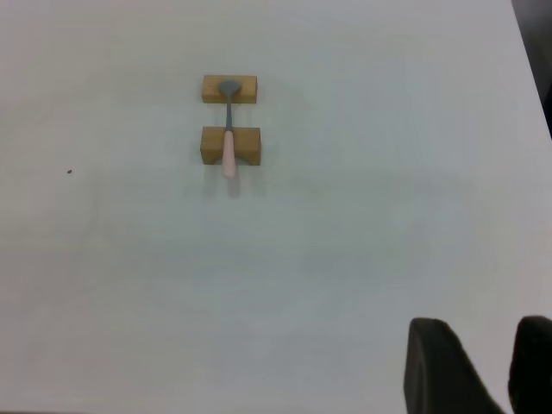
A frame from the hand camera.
Operator: Compute the depth of the spot at pixel x=158, y=290 in camera coordinates. No need to be exact.
Robot: 19in
Operator: dist the pink spoon at x=228, y=138 to the spot at pixel x=72, y=235? No need to be exact.
Robot: 7in
Operator: Relative to the spot at pixel x=72, y=235, how far back does the spot at pixel x=416, y=84 sit? No need to be exact.
Robot: 4in
Operator: In this picture, how far from the camera is the pink spoon at x=228, y=138? No need to be exact.
Robot: 21in
